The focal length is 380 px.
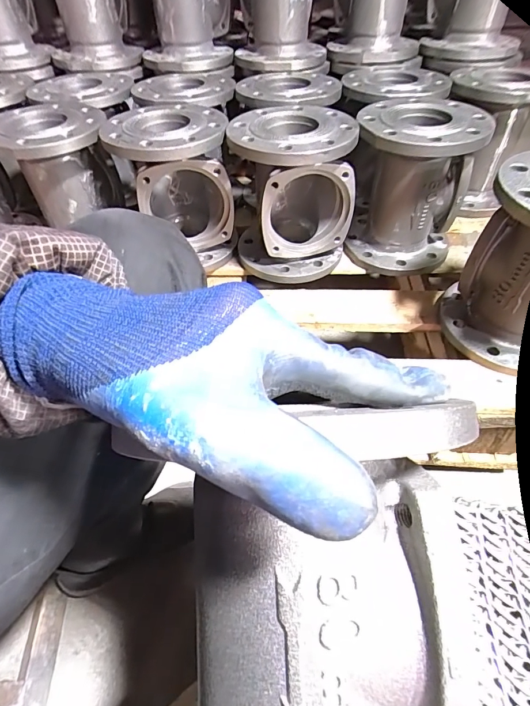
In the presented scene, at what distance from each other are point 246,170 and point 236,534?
96.5 cm

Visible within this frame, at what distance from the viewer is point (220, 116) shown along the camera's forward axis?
23.90 inches

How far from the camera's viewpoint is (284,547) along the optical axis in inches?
6.65

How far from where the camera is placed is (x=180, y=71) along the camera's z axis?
2.512 feet

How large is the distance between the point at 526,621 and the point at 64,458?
0.402 meters

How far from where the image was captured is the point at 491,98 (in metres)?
0.613

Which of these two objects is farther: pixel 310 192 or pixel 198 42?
pixel 198 42

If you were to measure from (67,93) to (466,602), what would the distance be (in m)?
0.949

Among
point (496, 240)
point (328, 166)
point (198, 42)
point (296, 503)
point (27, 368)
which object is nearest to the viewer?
point (296, 503)

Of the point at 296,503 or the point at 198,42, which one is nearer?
the point at 296,503

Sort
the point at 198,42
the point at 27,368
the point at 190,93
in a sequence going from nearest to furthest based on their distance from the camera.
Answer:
the point at 27,368 < the point at 190,93 < the point at 198,42

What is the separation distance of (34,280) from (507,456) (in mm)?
652

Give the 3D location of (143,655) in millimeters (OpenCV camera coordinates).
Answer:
(-154, 381, 482)

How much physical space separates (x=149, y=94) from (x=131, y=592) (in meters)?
0.820

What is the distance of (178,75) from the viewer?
2.471ft

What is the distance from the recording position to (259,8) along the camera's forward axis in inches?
31.64

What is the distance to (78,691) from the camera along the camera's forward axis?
457mm

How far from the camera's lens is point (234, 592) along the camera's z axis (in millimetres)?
176

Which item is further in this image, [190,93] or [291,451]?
[190,93]

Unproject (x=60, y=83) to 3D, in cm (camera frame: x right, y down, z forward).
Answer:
(-39.3, -51.8, 73.3)

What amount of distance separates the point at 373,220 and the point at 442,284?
0.568 feet

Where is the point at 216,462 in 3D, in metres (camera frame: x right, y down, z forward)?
(-0.014, 0.032, 0.113)

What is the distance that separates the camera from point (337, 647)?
165 millimetres
